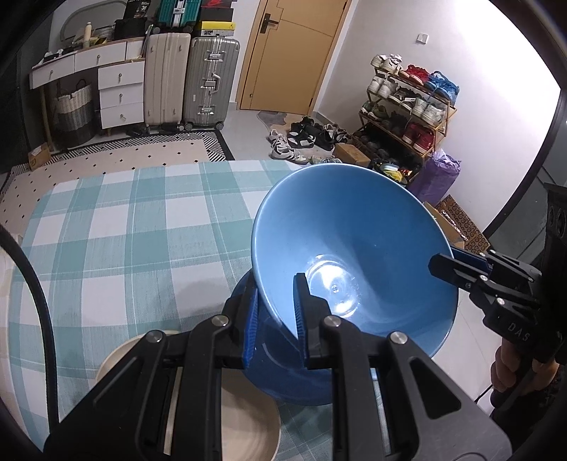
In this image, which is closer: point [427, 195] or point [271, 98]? point [427, 195]
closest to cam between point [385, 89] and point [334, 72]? point [385, 89]
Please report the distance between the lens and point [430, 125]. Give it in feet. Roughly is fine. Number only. 4
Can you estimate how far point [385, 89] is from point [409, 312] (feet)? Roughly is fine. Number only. 6
